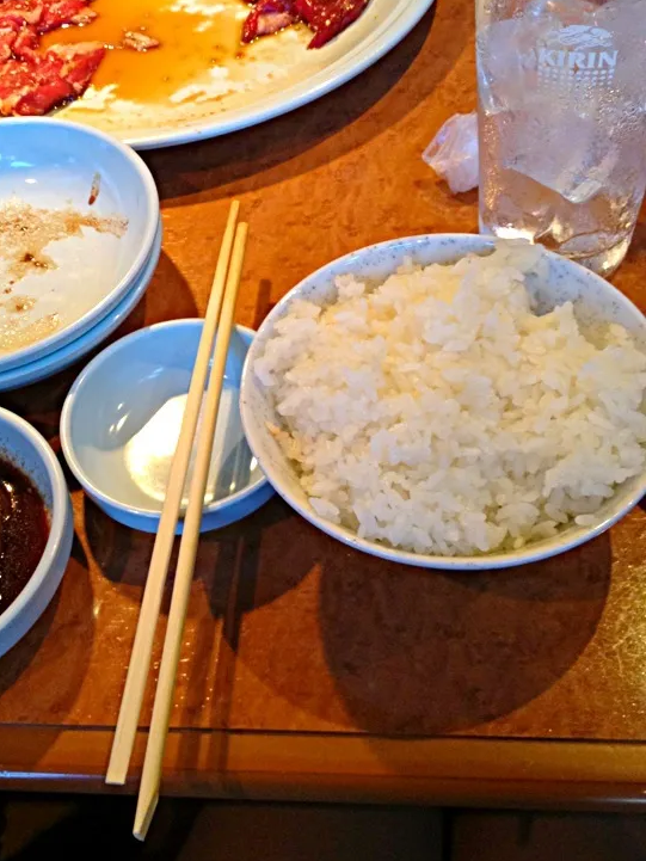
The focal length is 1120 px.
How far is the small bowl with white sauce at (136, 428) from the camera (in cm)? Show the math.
Edges: (154, 325), (154, 533)
Physical size ≈ 7.5 cm
Size in the image = 533 − 325 = 208 px
Depth = focal length × physical size ÷ size in the image = 1120 × 7.5 ÷ 208 = 40.4 cm
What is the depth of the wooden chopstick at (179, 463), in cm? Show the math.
Edges: (234, 202), (113, 783)
Physical size ≈ 16.9 cm
Size in the image = √((234 − 113)² + (783 − 202)²) = 593 px
Depth = focal length × physical size ÷ size in the image = 1120 × 16.9 ÷ 593 = 31.9 cm
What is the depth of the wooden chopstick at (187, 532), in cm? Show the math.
Edges: (241, 222), (141, 842)
Physical size ≈ 17.7 cm
Size in the image = √((241 − 141)² + (842 − 222)²) = 628 px
Depth = focal length × physical size ÷ size in the image = 1120 × 17.7 ÷ 628 = 31.6 cm
